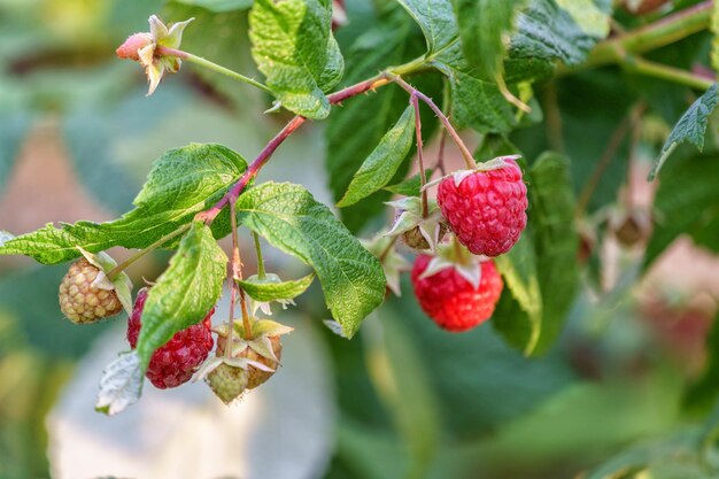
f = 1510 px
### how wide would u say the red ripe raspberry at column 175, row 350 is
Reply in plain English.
In reality, the red ripe raspberry at column 175, row 350 is 1.8 cm wide.

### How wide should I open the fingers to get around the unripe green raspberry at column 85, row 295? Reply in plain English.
The span of the unripe green raspberry at column 85, row 295 from edge to edge is 1.2 cm.

